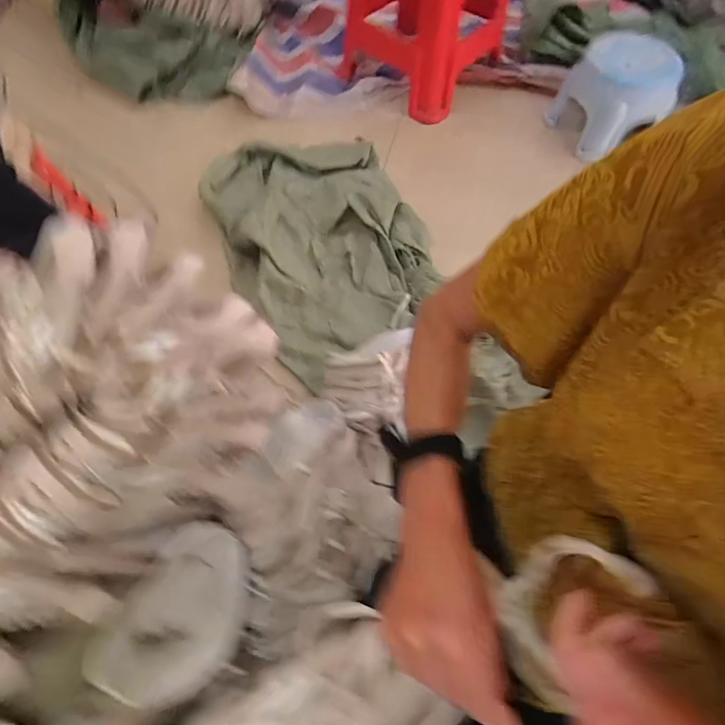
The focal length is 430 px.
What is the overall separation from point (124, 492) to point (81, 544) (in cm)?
6.3

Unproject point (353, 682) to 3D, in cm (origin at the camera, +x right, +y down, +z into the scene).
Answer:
(-0.7, 24.9, 33.1)

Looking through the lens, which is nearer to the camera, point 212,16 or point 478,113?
point 478,113

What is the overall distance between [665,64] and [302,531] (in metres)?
1.333

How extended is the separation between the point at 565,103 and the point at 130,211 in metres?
1.142

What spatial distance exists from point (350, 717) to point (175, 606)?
13.97 inches

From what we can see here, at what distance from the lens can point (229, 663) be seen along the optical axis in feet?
1.795

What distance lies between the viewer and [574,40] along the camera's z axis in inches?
50.34

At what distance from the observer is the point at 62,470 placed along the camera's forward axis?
44.0cm

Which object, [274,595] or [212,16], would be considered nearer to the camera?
[274,595]

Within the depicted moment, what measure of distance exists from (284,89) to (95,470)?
130.4 cm

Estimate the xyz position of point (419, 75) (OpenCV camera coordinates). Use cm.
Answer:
(17.9, -89.6, 132.9)

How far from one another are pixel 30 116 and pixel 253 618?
3.398 ft

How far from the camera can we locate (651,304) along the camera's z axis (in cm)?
21.8

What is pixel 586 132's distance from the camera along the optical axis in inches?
43.65

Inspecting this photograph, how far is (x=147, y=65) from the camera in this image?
4.057 ft

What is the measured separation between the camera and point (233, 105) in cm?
122.6

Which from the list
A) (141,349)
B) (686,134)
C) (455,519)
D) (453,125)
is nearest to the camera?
(686,134)

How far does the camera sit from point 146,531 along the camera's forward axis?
49.3 cm

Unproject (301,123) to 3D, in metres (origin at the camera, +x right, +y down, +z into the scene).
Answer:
(-0.191, -0.754, 1.339)

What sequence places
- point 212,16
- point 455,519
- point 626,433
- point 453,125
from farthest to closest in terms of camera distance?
point 212,16 > point 453,125 > point 455,519 > point 626,433

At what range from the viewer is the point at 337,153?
1.192 meters

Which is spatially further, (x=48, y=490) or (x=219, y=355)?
(x=219, y=355)
